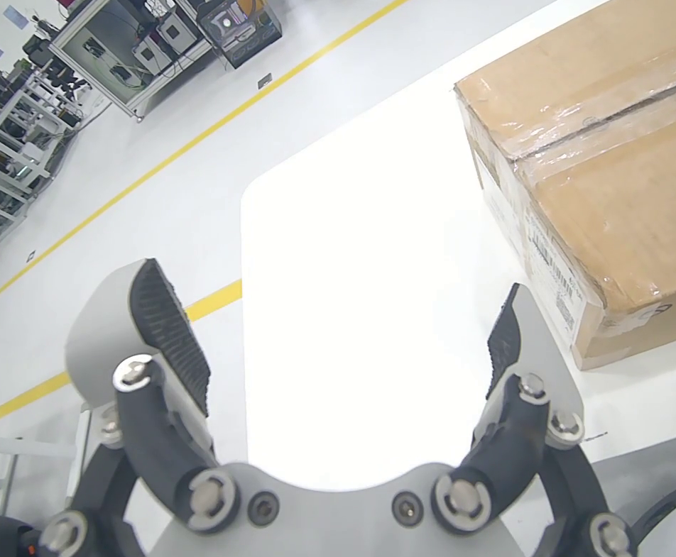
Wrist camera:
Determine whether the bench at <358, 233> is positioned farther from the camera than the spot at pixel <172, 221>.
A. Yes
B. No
B
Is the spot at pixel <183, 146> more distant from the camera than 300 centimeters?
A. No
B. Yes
A
